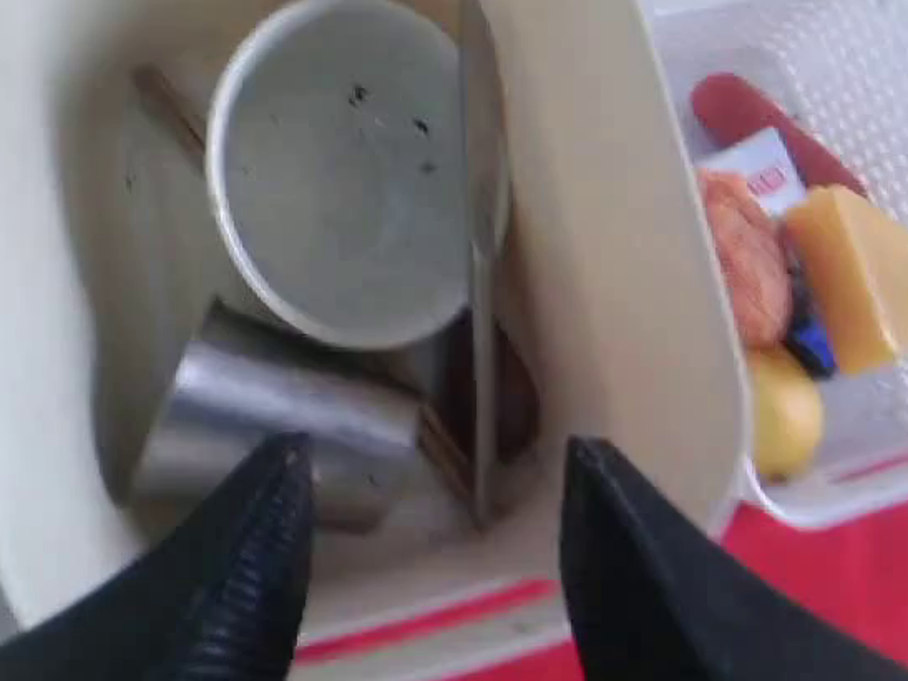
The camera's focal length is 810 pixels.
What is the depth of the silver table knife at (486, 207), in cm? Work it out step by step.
Real size ≈ 17.5 cm
Endpoints: (480, 1), (495, 461)
Size in pixels = sqrt((495 - 480)^2 + (461 - 1)^2) = 460 px
Distance = focal length * real size / size in pixels = 810 * 17.5 / 460 = 30.8 cm
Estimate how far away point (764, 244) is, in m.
0.308
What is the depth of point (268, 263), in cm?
32.7
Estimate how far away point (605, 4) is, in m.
0.241
